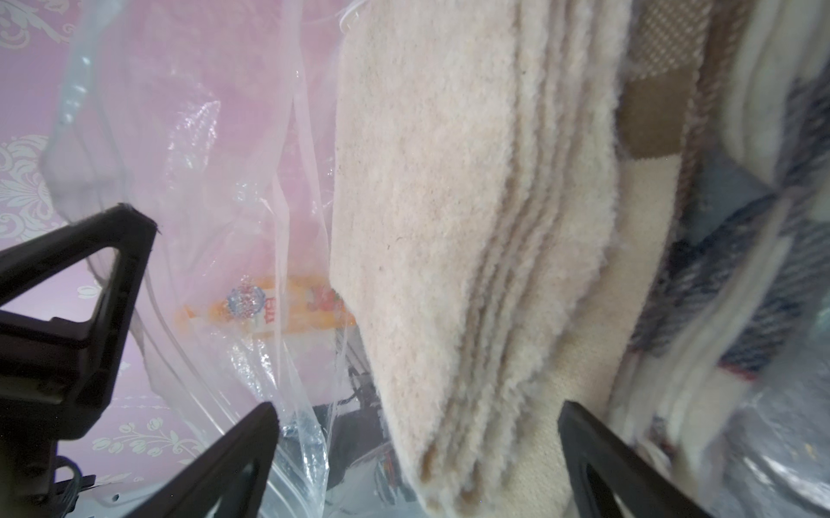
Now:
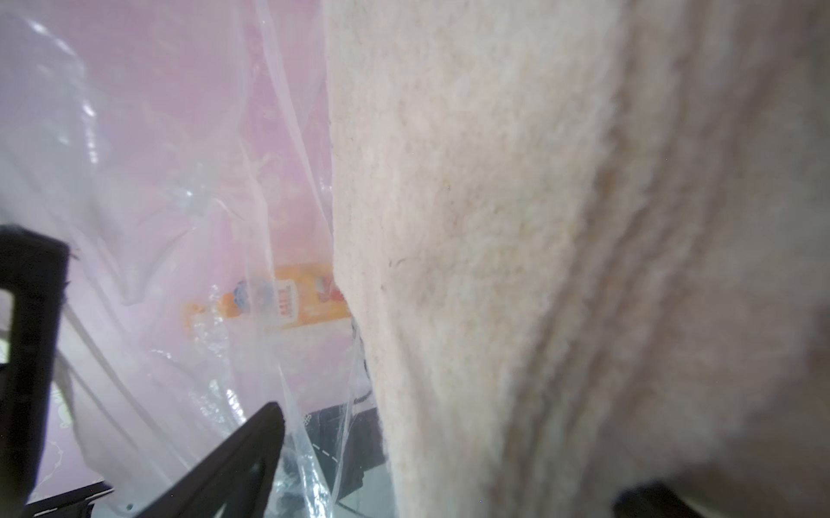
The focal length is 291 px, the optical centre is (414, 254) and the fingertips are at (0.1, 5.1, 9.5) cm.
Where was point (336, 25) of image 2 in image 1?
[352, 79]
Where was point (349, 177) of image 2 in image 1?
[354, 191]
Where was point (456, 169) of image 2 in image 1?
[437, 180]
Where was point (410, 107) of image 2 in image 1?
[408, 142]
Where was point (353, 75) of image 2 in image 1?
[364, 116]
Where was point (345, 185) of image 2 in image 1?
[349, 198]
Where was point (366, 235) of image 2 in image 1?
[369, 236]
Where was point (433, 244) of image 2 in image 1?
[421, 227]
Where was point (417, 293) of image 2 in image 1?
[409, 260]
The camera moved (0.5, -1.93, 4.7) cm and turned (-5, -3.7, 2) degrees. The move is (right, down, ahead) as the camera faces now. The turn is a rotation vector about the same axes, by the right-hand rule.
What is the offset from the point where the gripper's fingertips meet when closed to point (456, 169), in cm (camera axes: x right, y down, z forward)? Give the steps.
Match in image 1: (437, 180)
Lens distortion: small, but non-square pixels can throw off triangulation
Depth: about 7.8 cm
Right of the camera: about 1.1 cm
Down from the camera: about -2.1 cm
From the fingertips = (right, down, depth) - fingertips = (1.1, -2.1, 7.8) - (0.1, 5.1, 9.5) = (1.0, -7.2, -1.7) cm
If I closed now, would that point be between the fingertips? no
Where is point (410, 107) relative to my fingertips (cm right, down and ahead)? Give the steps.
Match in image 1: (408, 142)
Lens distortion: small, but non-square pixels can throw off triangulation
Depth: about 10.0 cm
Right of the camera: about -0.2 cm
Down from the camera: about -4.7 cm
From the fingertips = (right, down, depth) - fingertips = (-0.2, -4.7, 10.0) - (0.1, 5.1, 9.5) = (-0.3, -9.8, 0.5) cm
If I closed now, would that point be between the fingertips? no
